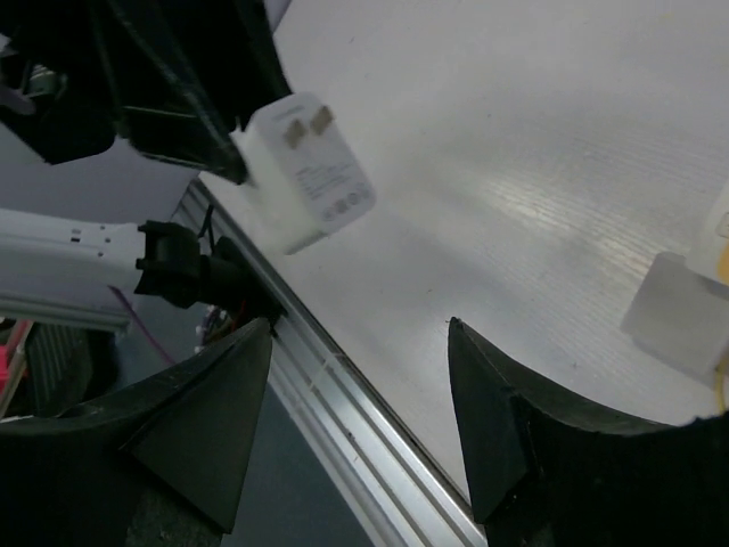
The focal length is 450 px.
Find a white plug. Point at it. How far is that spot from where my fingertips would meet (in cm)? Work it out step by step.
Where the fingertips would meet: at (357, 327), depth ≈ 14.9 cm
White plug: at (310, 187), depth ≈ 17.3 cm
Forward = object depth − fingertip depth = 17.3 − 14.9 = 2.4 cm
Right of the fingertips ≈ -1.9 cm
Down from the fingertips ≈ -5.1 cm
Straight-line distance = √(forward² + right² + down²) = √(2.4² + (-1.9)² + (-5.1)²) = 5.9 cm
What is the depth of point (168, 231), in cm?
51.9
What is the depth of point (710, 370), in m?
0.279
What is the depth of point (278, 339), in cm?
55.2
